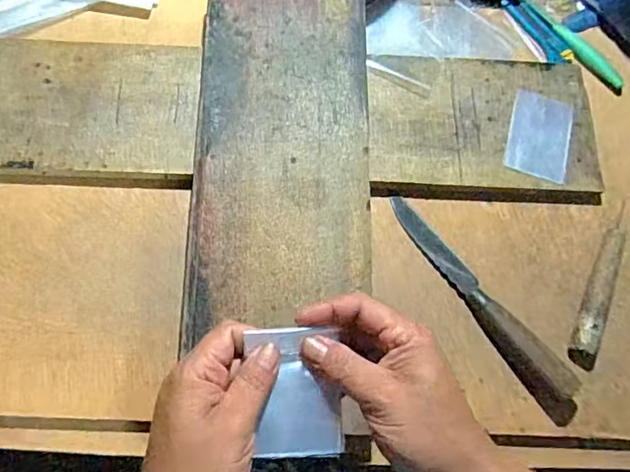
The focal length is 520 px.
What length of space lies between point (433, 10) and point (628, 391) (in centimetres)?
47.7

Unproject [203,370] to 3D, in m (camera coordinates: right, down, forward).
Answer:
(-0.072, 0.084, 0.331)

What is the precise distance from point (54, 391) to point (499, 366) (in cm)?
43.5

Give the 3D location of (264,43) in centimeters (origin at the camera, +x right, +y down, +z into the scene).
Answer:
(-5.7, -21.5, 55.5)

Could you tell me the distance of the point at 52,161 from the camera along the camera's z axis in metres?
0.520

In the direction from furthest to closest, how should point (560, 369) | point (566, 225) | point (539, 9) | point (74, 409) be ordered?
point (539, 9)
point (566, 225)
point (560, 369)
point (74, 409)

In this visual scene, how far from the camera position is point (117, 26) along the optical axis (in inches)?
23.69

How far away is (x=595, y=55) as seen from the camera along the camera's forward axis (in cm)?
67.1

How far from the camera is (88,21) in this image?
593 mm

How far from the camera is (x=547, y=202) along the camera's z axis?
0.616 metres

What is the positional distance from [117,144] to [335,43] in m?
0.268

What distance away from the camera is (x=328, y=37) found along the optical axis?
0.567 metres

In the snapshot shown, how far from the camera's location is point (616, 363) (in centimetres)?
57.2

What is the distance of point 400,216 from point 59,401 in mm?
393

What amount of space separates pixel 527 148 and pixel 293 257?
29.7 cm

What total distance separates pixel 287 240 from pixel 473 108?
0.276 m

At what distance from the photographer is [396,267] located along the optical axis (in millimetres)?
575

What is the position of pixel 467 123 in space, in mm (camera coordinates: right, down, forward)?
(172, -131, 605)

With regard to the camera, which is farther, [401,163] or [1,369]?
[401,163]

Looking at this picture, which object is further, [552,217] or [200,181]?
[552,217]

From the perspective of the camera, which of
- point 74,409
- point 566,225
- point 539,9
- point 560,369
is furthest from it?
point 539,9

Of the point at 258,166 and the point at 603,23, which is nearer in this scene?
the point at 258,166

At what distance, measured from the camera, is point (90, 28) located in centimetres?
59.3
